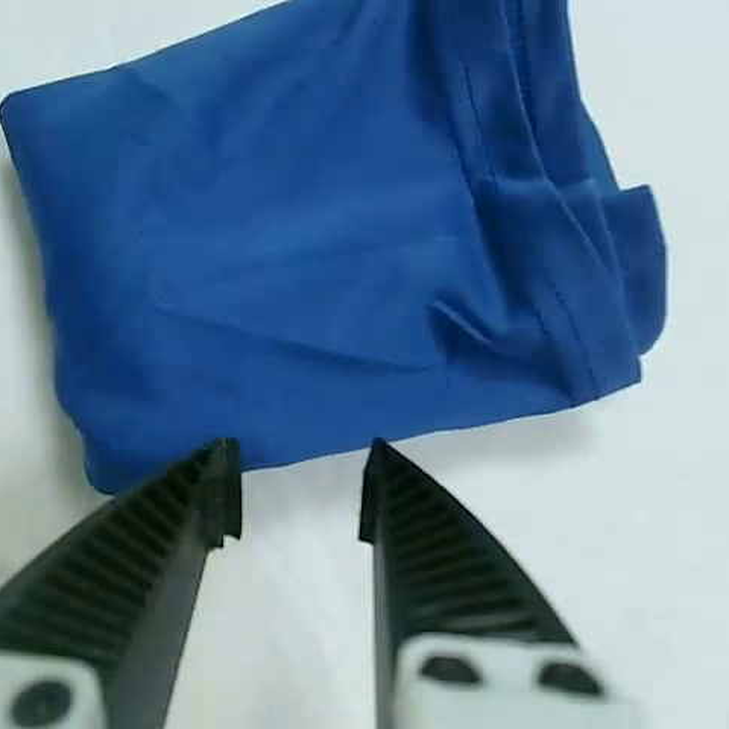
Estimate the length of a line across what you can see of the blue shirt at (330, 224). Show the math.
True span ≈ 15.6 cm
Endpoints: (45, 285), (610, 166)
Apparent span = √((610 - 45)² + (285 - 166)²) = 577 px
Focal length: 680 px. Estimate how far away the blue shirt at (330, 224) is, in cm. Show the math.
Depth = focal length · true span / apparent span = 680 · 15.6 / 577 = 18.4 cm
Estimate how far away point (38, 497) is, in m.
0.193
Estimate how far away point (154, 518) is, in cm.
11.0
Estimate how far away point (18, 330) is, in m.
0.206
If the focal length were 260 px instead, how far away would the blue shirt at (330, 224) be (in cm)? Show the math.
Depth = focal length · true span / apparent span = 260 · 15.6 / 577 = 7.0 cm
